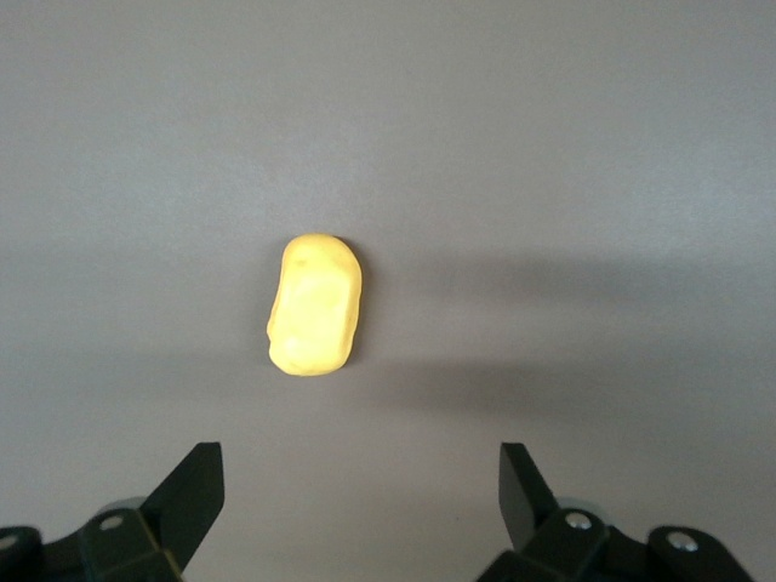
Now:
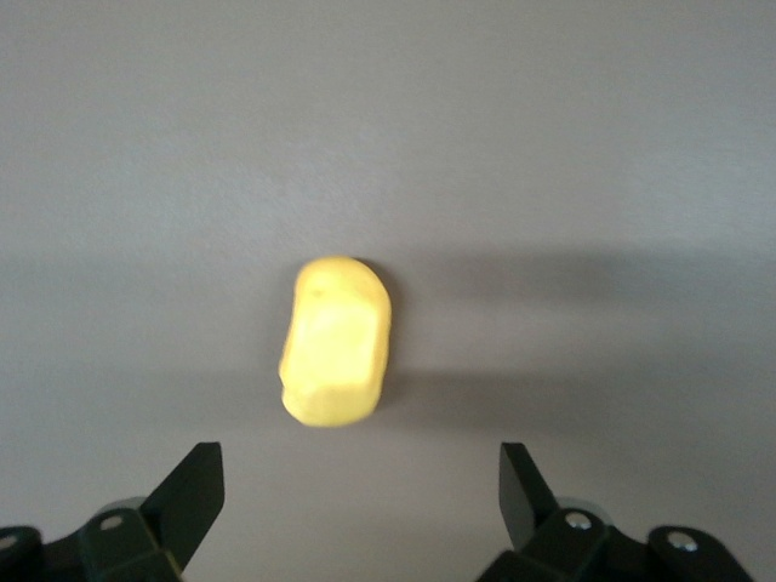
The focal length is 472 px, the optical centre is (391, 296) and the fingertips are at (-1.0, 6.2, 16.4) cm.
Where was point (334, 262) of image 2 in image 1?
[315, 237]
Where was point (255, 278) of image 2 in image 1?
[247, 250]
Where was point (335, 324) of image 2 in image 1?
[316, 290]
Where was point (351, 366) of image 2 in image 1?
[327, 324]
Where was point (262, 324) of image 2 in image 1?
[252, 292]
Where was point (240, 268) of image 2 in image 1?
[234, 242]
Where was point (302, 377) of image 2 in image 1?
[286, 333]
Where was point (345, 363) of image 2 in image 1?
[322, 321]
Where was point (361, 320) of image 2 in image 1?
[337, 286]
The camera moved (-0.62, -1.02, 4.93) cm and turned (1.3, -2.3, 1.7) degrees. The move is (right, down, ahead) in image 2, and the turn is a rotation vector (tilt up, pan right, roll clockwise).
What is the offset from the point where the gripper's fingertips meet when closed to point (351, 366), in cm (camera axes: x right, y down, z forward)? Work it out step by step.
Same point in image 1: (327, 324)
Lens distortion: small
Without the rotation = (327, 324) rotated by (-1.3, 2.3, -1.7) degrees = (347, 336)
Disparity in y = 336 - 366 = -30 px
Pixels from centre = 336 - 296 = 40 px
Depth = (focal length × move down - pixels from centre × move ahead) / disparity = (472 × (-1.02) - 40 × 4.93) / (-30) = (-481.44 - 197.2) / (-30) = -678.64 / (-30) = 22.6 cm
Right of the camera = (x - centre x) × depth / focal length = (351 - 391) × 22.6 / 472 = -1.9 cm
Down from the camera = (y - centre y) × depth / focal length = (366 - 296) × 22.6 / 472 = 3.4 cm
Offset = (right, down, depth) - fingertips = (-1.9, 3.4, 22.6) - (-1.0, 6.2, 16.4) = (-0.9, -2.8, 6.2) cm
Between the fingers? no
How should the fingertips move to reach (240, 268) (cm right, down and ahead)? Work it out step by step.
Same point in image 1: (234, 242)
Lens distortion: small
Without the rotation = (234, 242) rotated by (-1.3, 2.3, -1.7) degrees = (254, 258)
Disparity in x = 254 - 240 = 14 px
Pixels from centre = 254 - 391 = -137 px
Depth = (focal length × move right - pixels from centre × move ahead) / disparity = (472 × (-0.62) - (-137) × 4.93) / 14 = (-292.64 - (-675.41)) / 14 = 382.77 / 14 = 27.3 cm
Right of the camera = (x - centre x) × depth / focal length = (240 - 391) × 27.3 / 472 = -8.7 cm
Down from the camera = (y - centre y) × depth / focal length = (268 - 296) × 27.3 / 472 = -1.6 cm
Offset = (right, down, depth) - fingertips = (-8.7, -1.6, 27.3) - (-1.0, 6.2, 16.4) = (-7.7, -7.8, 10.9) cm
Between the fingers? no
